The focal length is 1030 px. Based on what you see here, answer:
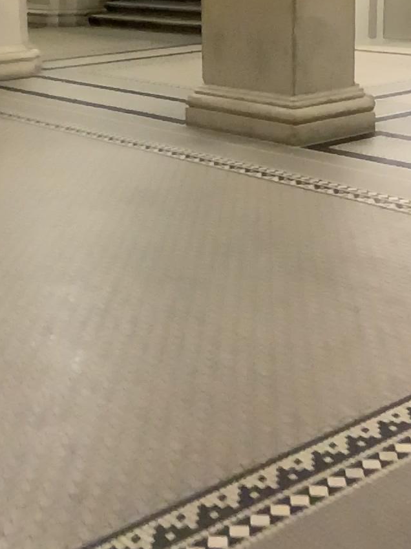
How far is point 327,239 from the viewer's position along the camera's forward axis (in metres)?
4.29

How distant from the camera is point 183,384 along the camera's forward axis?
118 inches

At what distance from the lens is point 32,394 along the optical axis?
9.63ft

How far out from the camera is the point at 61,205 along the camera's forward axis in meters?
4.81

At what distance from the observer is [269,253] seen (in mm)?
4119

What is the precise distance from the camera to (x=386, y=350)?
3220 millimetres

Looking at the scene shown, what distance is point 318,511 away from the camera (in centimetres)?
240
